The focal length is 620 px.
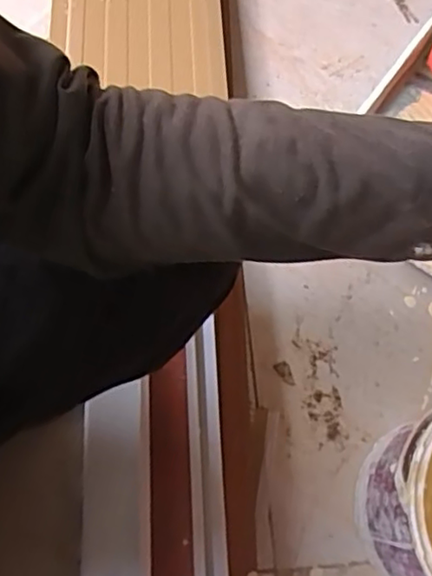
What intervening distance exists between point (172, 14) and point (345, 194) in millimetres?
593

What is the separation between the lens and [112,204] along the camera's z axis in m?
0.292

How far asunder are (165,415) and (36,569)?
0.192 m

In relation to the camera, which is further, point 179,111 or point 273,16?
point 273,16

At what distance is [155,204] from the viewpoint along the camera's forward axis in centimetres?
28.7

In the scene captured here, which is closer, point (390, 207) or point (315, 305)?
point (390, 207)

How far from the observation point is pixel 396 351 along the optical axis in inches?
26.57

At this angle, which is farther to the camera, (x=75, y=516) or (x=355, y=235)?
(x=75, y=516)

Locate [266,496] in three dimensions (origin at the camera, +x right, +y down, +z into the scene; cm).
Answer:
(5.0, 20.2, 62.8)

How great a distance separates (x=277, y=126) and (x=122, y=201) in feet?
0.265

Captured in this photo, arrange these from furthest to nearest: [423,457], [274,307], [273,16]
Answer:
[273,16] → [274,307] → [423,457]

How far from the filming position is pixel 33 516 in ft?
2.004

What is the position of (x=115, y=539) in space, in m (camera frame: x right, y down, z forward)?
(-0.088, 0.216, 0.560)

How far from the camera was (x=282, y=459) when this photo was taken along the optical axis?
0.640 m

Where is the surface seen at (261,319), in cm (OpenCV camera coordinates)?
(5.0, 3.2, 68.2)

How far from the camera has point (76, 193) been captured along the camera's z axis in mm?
286

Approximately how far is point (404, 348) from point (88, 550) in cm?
37.2

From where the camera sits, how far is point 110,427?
575 millimetres

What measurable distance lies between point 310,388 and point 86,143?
447mm

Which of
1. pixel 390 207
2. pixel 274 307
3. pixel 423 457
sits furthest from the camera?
pixel 274 307

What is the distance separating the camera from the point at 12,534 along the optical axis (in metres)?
0.605

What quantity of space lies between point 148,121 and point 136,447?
1.209 feet

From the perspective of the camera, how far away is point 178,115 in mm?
280
